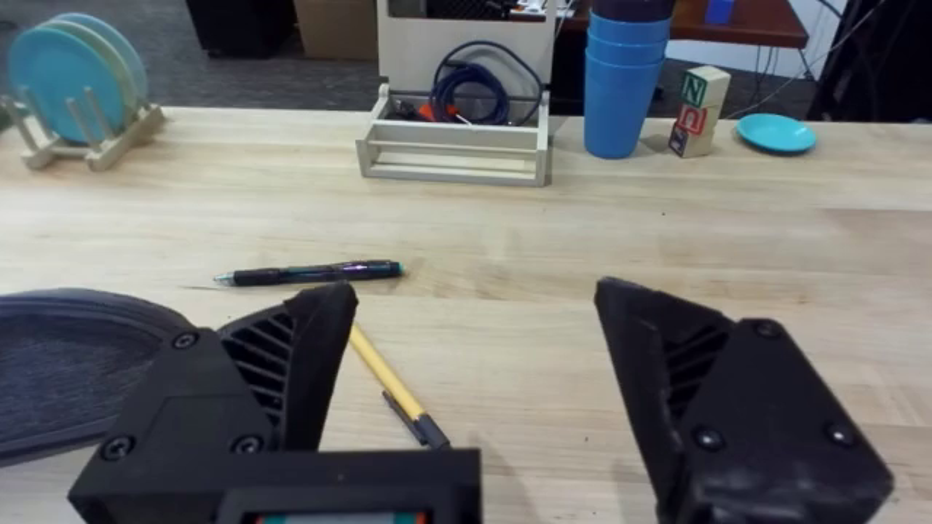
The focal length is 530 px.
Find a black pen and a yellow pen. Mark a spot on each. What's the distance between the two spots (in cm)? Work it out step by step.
Black pen: at (370, 270), depth ≈ 41.4 cm
Yellow pen: at (402, 402), depth ≈ 32.5 cm
Gap in the image plane ≈ 8.6 cm
Depth gap = 41.4 − 32.5 = 8.9 cm
Straight-line distance = √(gap in the image plane² + depth gap²) = √(8.6² + 8.9²) = 12.4 cm
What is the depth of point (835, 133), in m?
0.598
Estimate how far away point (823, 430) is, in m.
0.107
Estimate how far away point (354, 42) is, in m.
3.177
